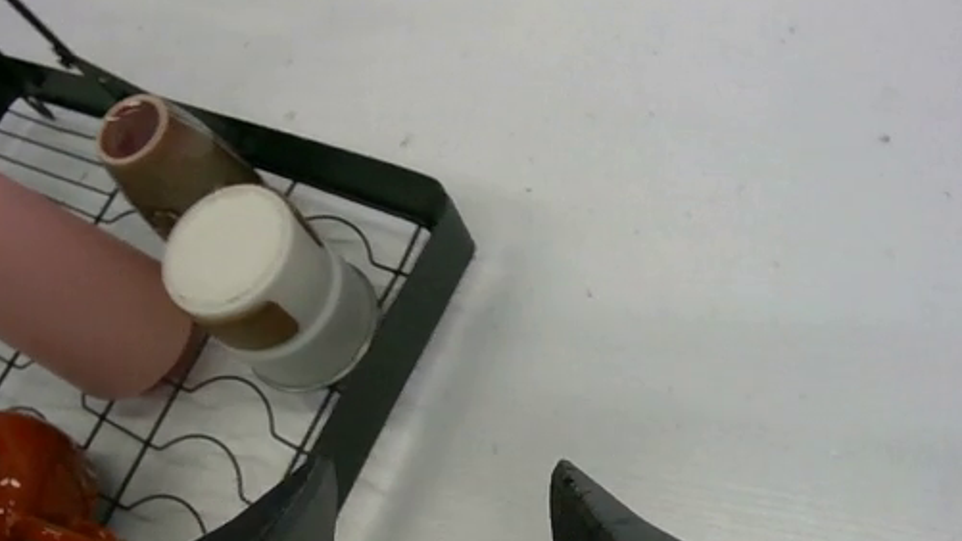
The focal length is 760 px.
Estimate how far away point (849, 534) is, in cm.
31.6
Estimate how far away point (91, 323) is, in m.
0.370
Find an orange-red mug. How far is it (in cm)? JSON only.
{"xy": [4, 488], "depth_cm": 35.7}
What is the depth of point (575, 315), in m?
0.386
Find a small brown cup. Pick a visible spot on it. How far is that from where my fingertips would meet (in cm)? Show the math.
Where the fingertips would meet: pixel (438, 465), depth ~ 14.9 cm
Small brown cup: pixel (158, 152), depth ~ 36.1 cm
Forward = object depth - fingertip depth = 36.1 - 14.9 = 21.2 cm
Right of the fingertips ~ -13.7 cm
Down from the fingertips ~ -12.5 cm
Distance = sqrt(forward**2 + right**2 + down**2) = sqrt(21.2**2 + (-13.7)**2 + (-12.5)**2) = 28.2 cm
